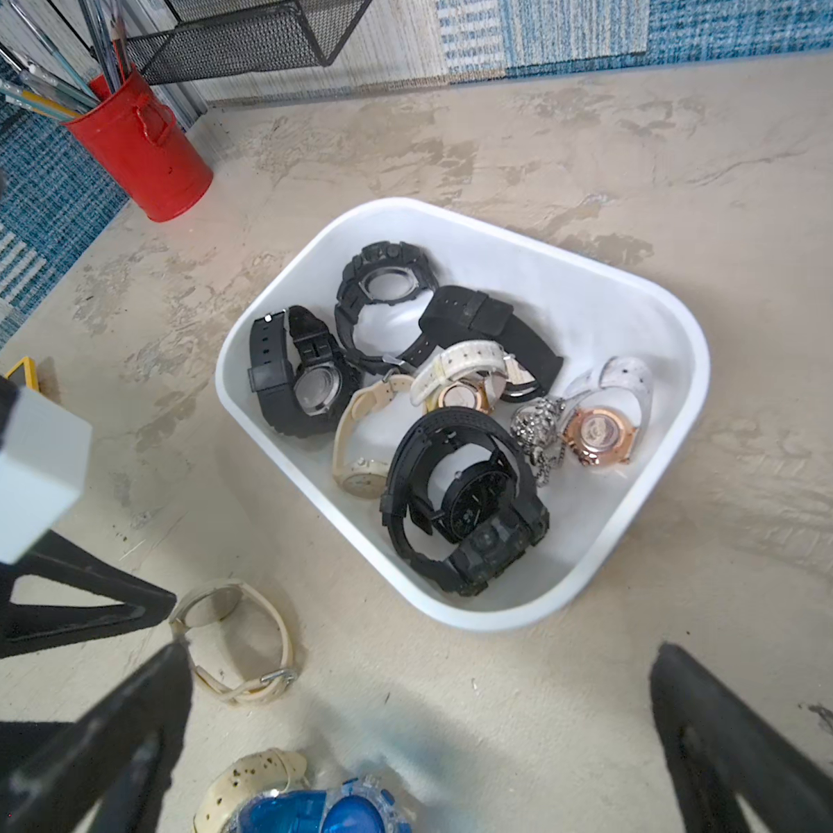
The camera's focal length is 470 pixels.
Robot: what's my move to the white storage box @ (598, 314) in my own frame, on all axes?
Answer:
8.9 centimeters right, 2.2 centimeters up, 17.6 centimeters forward
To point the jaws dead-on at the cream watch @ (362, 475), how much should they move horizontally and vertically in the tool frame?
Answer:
3.5 centimeters left, 5.9 centimeters down
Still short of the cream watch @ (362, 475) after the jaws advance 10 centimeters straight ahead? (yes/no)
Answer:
Yes
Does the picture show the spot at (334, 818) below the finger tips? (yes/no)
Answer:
Yes
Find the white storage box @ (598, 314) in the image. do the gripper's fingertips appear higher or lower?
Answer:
Lower
